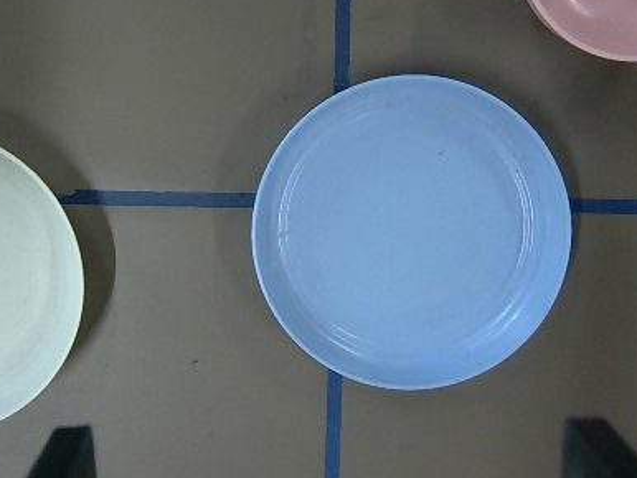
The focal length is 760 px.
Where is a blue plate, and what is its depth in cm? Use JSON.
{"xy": [413, 221], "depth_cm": 50.2}
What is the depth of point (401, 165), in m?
0.499
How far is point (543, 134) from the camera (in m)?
0.502
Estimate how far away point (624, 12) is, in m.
0.486
